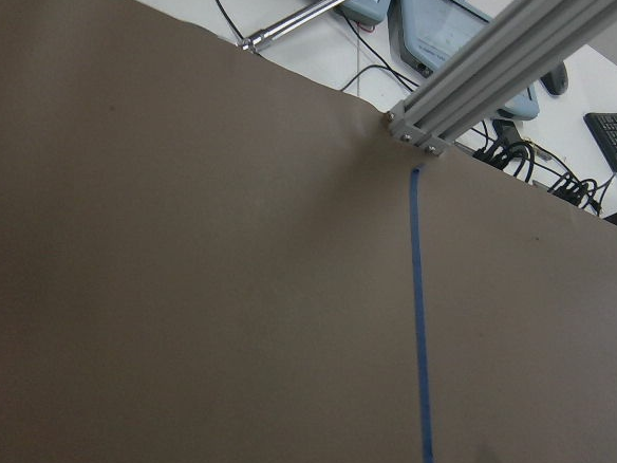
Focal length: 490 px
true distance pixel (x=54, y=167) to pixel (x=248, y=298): 150 mm.
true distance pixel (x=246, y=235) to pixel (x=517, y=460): 292 mm.
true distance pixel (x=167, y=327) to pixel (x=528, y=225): 434 mm.
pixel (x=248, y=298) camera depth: 342 mm.
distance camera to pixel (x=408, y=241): 449 mm.
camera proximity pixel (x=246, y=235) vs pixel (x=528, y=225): Pixel (x=246, y=235).
